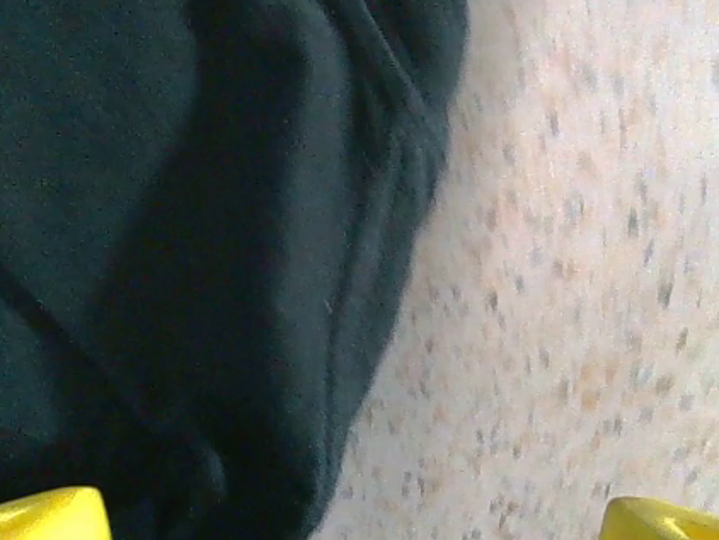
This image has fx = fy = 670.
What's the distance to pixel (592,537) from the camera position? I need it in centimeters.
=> 16.3
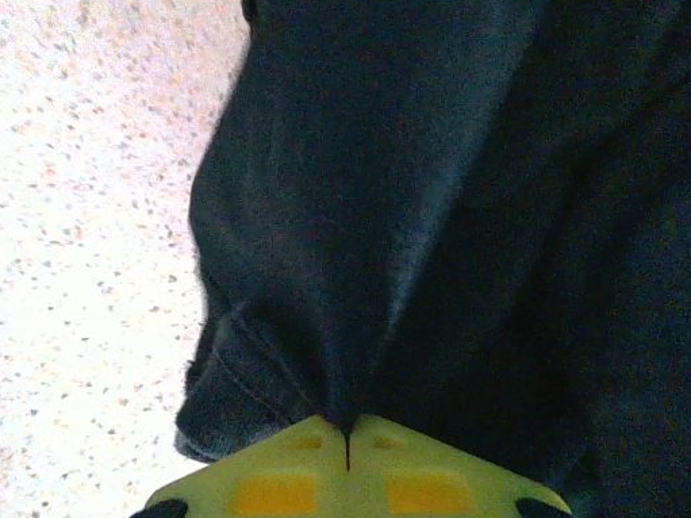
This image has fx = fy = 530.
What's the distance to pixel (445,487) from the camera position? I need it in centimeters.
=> 7.2
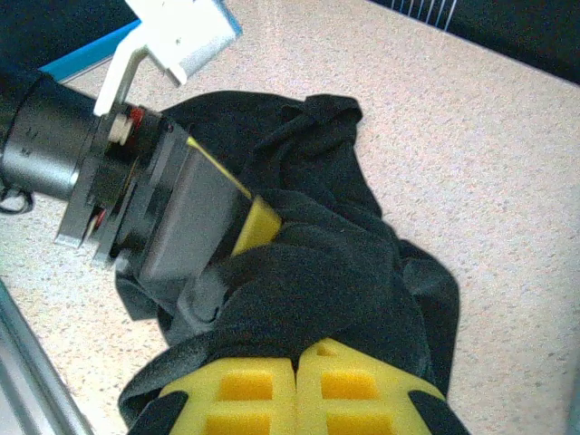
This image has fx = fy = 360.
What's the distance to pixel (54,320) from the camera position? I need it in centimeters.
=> 34.8
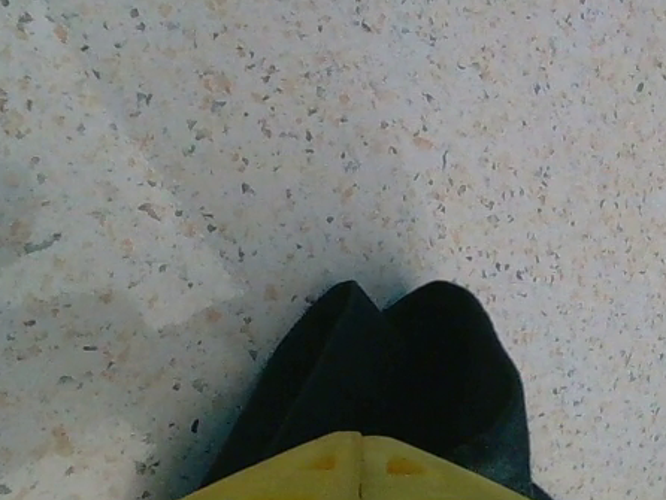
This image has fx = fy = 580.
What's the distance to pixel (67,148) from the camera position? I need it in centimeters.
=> 13.0
